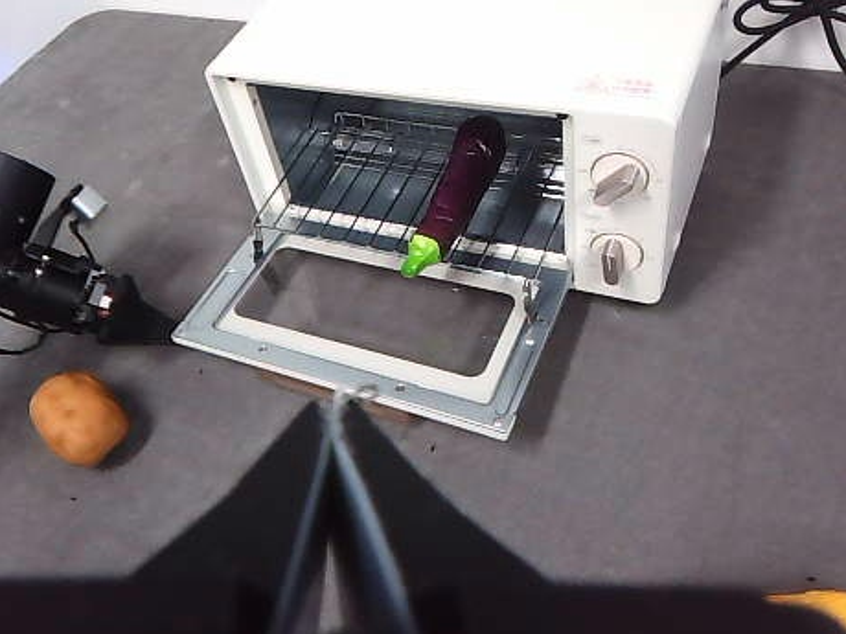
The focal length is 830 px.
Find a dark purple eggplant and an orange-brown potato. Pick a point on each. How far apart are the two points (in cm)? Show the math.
Dark purple eggplant: pixel (468, 177), depth ≈ 64.5 cm
Orange-brown potato: pixel (78, 419), depth ≈ 63.3 cm
Offset in the image plane ≈ 35.3 cm
Depth offset = 64.5 - 63.3 = 1.2 cm
Straight-line distance = √(offset in the image plane² + depth offset²) = √(35.3² + 1.2²) = 35.3 cm
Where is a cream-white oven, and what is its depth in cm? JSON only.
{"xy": [506, 22], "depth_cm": 61.8}
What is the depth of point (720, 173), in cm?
75.0
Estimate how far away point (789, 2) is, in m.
0.764
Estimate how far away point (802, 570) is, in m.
0.506
